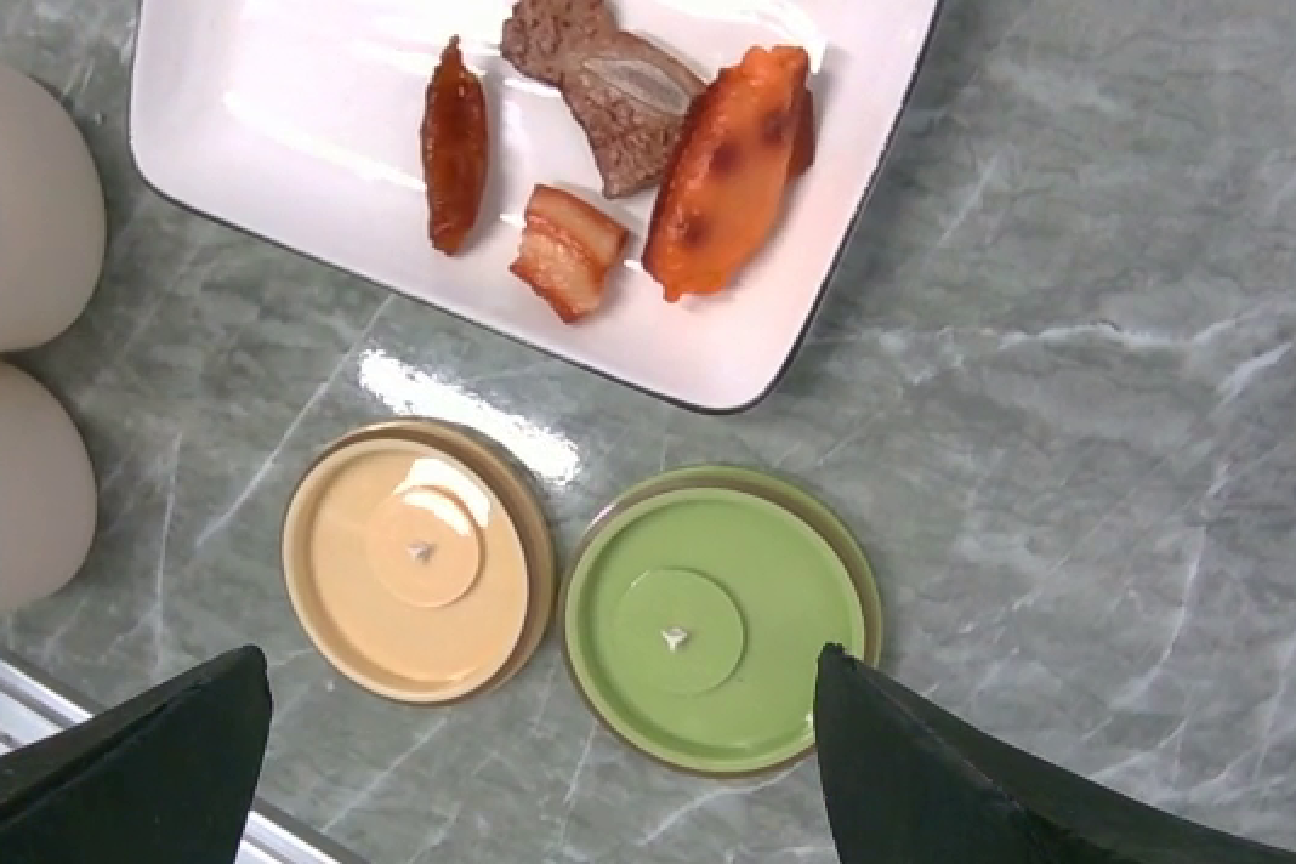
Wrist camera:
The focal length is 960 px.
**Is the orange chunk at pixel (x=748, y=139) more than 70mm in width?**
no

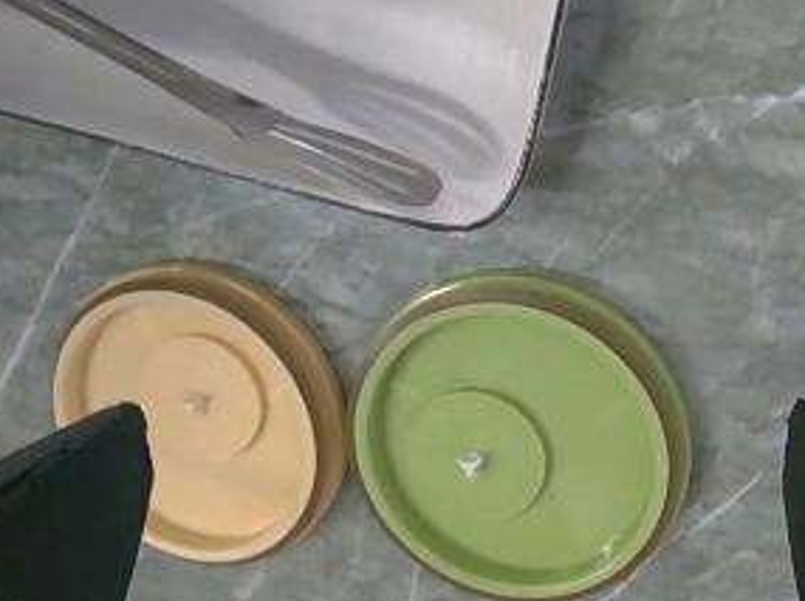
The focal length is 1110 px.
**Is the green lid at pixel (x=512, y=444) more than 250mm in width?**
no

